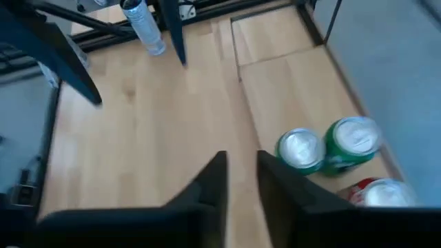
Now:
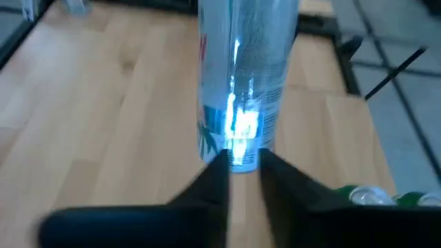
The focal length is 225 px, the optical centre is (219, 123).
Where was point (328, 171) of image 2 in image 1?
[298, 121]
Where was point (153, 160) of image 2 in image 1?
[170, 157]
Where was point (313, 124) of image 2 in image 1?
[280, 87]
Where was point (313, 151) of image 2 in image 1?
[283, 110]
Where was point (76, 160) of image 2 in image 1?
[121, 174]
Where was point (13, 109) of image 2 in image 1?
[71, 155]
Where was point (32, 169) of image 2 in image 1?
[97, 189]
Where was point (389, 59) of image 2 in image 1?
out of view
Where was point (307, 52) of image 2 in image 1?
[270, 20]
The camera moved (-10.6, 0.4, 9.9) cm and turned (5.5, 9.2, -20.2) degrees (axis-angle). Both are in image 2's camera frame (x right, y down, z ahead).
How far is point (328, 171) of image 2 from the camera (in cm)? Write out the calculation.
In image 1: (298, 121)
Lens distortion: small
Without the rotation = (298, 121) rotated by (-5.5, -9.2, 20.2) degrees = (253, 162)
Disparity in x = 253 - 328 = -75 px
Pixels from centre = 253 - 219 = 34 px
Depth = (focal length * move right - pixels from centre * move ahead) / disparity = (225 * (-10.6) - 34 * 9.9) / (-75) = (-2385 - 336.6) / (-75) = -2721.6 / (-75) = 36.3 cm
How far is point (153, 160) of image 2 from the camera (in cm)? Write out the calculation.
In image 1: (170, 157)
Lens distortion: small
Without the rotation = (170, 157) rotated by (-5.5, -9.2, 20.2) degrees = (117, 154)
Disparity in x = 117 - 153 = -36 px
Pixels from centre = 117 - 219 = -102 px
Depth = (focal length * move right - pixels from centre * move ahead) / disparity = (225 * (-10.6) - (-102) * 9.9) / (-36) = (-2385 - (-1009.8)) / (-36) = -1375.2 / (-36) = 38.2 cm
